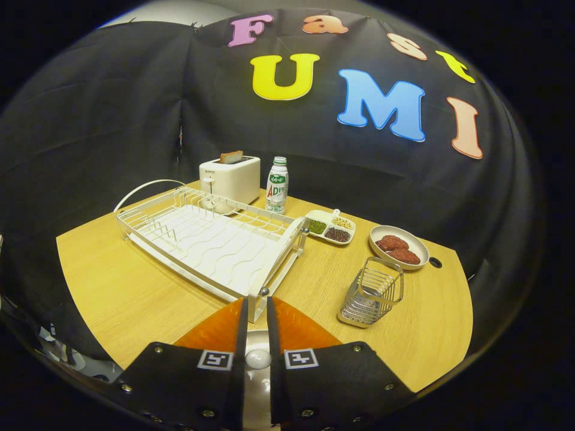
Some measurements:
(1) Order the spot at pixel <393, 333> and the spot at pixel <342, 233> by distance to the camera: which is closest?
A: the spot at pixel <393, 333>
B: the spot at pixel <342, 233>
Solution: A
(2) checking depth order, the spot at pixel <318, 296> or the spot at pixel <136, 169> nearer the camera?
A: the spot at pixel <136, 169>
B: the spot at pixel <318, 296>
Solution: B
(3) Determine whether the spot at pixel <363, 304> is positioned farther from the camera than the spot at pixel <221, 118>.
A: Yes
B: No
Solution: B
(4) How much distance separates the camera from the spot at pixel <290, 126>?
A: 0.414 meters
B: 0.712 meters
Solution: B
